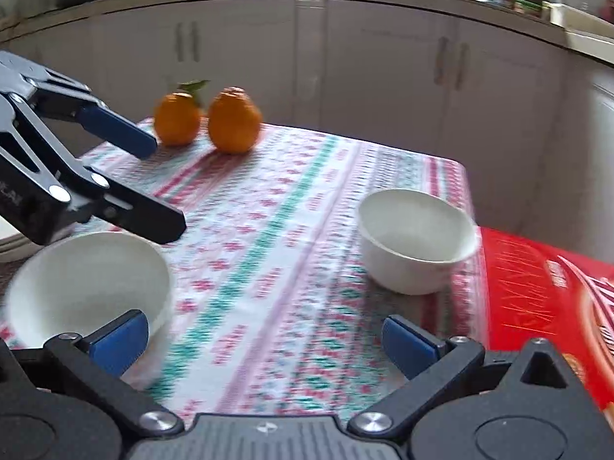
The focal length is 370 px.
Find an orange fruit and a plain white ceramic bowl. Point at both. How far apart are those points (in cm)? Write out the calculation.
Orange fruit: at (233, 117), depth ≈ 47.8 cm
Plain white ceramic bowl: at (416, 238), depth ≈ 32.8 cm
Gap across the image ≈ 24.7 cm
Depth gap = 47.8 - 32.8 = 15.0 cm
Total distance = √(gap across the image² + depth gap²) = √(24.7² + 15.0²) = 28.9 cm
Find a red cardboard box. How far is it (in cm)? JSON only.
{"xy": [541, 298], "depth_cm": 29.0}
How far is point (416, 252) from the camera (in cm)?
32.8
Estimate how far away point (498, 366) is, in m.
0.073
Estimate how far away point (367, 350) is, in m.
0.249
